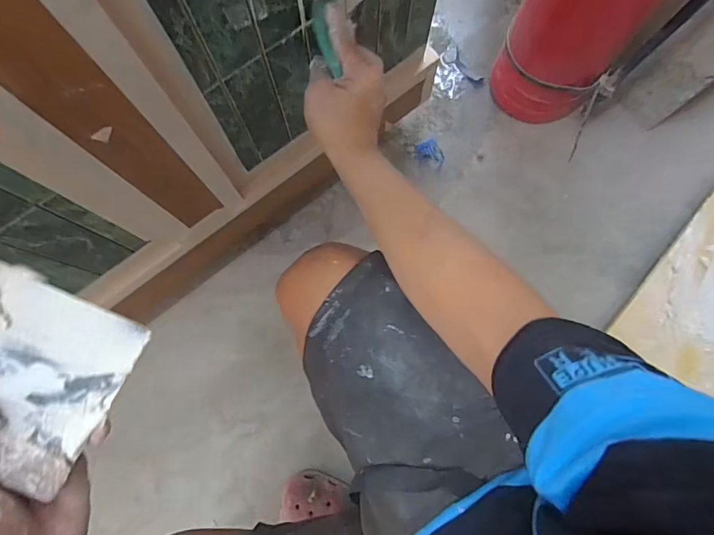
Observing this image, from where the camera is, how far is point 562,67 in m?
0.647

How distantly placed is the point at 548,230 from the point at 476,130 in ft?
0.710

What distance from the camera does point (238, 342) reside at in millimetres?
709

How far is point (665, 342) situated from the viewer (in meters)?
0.653

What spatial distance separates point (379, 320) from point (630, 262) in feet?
1.686

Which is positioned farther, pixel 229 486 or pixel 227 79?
pixel 229 486

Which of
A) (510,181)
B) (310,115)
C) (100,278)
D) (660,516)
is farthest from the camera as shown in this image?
(510,181)

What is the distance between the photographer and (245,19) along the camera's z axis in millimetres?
365

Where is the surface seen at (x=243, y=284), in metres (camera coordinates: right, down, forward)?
(-0.188, 0.029, 0.719)

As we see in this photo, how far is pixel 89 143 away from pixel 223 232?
0.980ft

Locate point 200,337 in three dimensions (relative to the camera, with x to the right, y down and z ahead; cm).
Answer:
(-25.7, 11.5, 71.1)

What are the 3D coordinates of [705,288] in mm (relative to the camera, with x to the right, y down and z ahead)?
(533, 31, 662)

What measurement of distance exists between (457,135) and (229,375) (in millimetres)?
567

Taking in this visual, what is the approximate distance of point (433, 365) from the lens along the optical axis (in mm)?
386

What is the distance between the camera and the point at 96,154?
0.351 meters

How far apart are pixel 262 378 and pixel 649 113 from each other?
30.94 inches

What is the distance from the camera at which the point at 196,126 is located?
420 mm

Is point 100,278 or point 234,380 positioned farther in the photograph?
point 234,380

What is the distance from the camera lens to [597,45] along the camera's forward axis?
599 millimetres

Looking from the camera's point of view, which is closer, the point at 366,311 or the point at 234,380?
the point at 366,311

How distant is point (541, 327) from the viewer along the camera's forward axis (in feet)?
1.029

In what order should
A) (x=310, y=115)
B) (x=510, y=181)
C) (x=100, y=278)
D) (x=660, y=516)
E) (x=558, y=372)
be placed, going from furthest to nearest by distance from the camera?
(x=510, y=181) > (x=100, y=278) > (x=310, y=115) > (x=558, y=372) > (x=660, y=516)

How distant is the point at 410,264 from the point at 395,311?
0.161 ft
